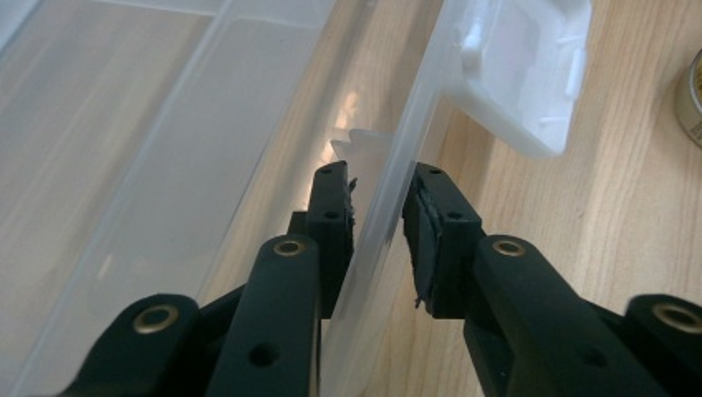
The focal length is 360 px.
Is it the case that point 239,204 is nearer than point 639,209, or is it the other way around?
point 639,209

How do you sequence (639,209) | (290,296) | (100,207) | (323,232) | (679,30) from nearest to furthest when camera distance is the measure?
(290,296), (323,232), (639,209), (679,30), (100,207)

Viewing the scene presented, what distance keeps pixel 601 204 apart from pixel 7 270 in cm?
32.2

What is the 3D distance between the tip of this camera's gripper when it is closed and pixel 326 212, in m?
0.030

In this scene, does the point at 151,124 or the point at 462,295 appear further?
the point at 151,124

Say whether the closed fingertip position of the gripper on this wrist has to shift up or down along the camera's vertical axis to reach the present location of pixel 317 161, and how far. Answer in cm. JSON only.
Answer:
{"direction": "up", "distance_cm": 2.3}

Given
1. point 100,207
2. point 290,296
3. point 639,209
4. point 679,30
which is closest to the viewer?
point 290,296

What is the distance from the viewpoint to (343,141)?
20.0 centimetres

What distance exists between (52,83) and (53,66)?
15 mm

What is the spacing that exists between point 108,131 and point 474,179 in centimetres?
23.0

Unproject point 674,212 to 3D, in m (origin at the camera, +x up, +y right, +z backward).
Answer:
(-0.006, 0.140, -0.155)

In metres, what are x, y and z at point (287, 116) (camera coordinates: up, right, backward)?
(0.049, -0.038, -0.215)

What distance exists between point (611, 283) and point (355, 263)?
128mm

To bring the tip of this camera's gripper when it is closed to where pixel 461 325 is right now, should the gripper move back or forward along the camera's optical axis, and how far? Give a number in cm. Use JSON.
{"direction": "forward", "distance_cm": 4.5}

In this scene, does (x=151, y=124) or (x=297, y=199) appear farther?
(x=151, y=124)

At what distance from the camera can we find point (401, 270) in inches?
6.63

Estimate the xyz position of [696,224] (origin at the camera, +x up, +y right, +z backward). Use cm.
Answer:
(-1.1, 14.7, -15.2)

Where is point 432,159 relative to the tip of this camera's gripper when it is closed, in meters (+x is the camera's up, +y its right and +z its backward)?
(0.022, 0.032, -0.074)

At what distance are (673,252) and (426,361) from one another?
114mm

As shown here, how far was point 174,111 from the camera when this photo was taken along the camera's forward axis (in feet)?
0.756

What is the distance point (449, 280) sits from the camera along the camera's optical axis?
82 mm

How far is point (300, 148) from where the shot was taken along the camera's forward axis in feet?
0.676

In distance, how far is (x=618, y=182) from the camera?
0.164 m

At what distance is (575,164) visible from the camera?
0.559 ft

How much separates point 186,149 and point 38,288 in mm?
113

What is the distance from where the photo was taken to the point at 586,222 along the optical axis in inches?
6.33

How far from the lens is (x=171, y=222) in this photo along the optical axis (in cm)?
20.4
